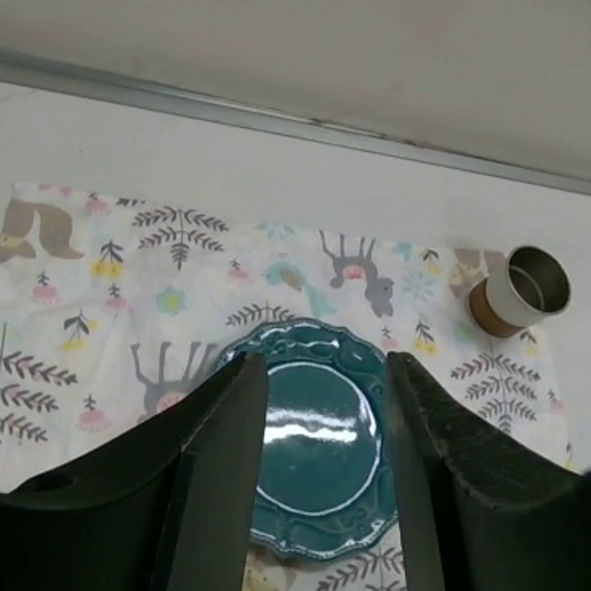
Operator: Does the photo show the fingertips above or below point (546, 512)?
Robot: above
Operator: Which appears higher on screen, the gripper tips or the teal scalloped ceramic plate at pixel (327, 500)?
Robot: the gripper tips
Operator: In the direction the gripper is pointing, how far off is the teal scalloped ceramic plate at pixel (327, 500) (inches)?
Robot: 4.5
